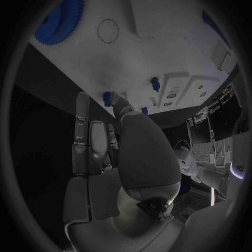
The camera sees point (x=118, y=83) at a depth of 11.9 cm.
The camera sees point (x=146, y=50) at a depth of 6.9 cm.
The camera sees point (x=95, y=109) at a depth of 20.3 cm.
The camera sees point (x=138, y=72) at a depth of 10.2 cm.
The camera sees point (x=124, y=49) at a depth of 6.8 cm.
